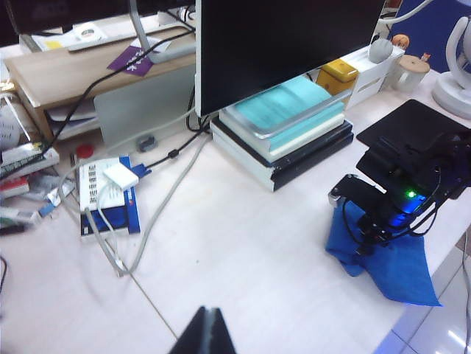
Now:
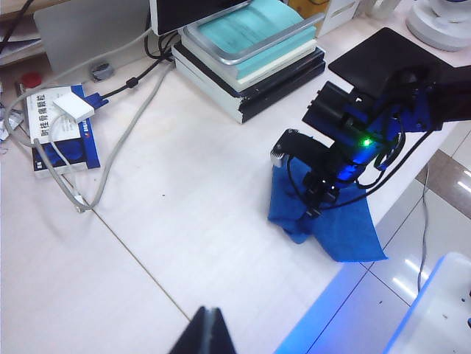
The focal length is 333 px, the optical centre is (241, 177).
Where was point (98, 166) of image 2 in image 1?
[138, 231]
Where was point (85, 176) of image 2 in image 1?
[125, 241]
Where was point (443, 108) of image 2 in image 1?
moved
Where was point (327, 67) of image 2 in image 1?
[356, 138]
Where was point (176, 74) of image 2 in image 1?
[214, 146]
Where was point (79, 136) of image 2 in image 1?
[123, 203]
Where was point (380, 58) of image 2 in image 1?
[407, 129]
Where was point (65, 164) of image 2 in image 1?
[109, 229]
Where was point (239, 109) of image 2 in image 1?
[271, 178]
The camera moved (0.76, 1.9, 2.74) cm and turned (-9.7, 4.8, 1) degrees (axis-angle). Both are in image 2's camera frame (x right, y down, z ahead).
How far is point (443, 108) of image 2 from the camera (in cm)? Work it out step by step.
In image 1: it moved, so can't triangulate
Depth by eye ≈ 34.4 cm
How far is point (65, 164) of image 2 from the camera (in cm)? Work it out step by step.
In image 1: (109, 229)
Lens distortion: small
Corrected for the turn = (109, 229) rotated by (9.7, -4.8, -1) degrees = (78, 176)
Shift in x = 78 - 65 = 13 px
Pixels from centre = 78 - 241 = -163 px
Depth = (focal length × move right - pixels from centre × move ahead) / shift = (333 × 0.76 - (-163) × 2.74) / 13 = (253.08 - (-446.62)) / 13 = 699.7 / 13 = 53.8 cm
